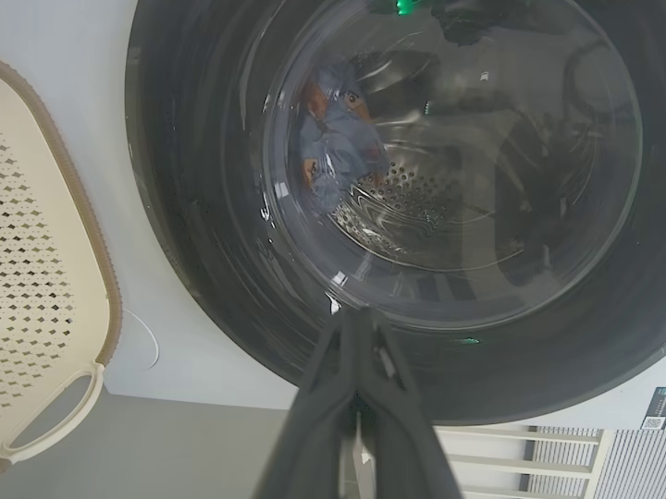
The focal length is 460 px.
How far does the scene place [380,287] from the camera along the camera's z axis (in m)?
0.43

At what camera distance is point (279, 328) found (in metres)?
0.41

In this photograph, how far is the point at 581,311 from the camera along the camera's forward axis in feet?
1.14

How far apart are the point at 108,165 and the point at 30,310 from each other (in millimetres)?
168

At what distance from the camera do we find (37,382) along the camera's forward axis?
0.41m

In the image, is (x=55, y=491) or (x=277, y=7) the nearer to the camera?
(x=277, y=7)

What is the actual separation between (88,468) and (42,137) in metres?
0.42

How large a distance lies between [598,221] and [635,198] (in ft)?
0.11

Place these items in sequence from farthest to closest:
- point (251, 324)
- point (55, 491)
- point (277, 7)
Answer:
point (55, 491), point (251, 324), point (277, 7)

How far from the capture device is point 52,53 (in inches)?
14.48

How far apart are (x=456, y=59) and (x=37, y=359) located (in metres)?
0.45

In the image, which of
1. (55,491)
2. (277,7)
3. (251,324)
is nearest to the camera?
(277,7)

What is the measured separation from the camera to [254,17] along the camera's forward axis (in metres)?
0.30

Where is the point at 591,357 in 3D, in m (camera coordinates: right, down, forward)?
(0.210, 0.088, 0.353)

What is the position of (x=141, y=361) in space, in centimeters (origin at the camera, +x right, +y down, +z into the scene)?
(-21.9, 12.9, 53.9)

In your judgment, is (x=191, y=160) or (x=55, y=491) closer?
(x=191, y=160)

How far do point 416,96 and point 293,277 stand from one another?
0.19m

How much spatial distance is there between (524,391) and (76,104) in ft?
1.48

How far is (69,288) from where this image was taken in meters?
0.45

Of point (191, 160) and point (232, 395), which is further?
point (232, 395)

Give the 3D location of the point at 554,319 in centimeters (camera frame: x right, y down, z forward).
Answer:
(18.2, 5.8, 35.9)

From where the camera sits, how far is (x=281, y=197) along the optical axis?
1.314ft

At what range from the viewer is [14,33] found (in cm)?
36.5
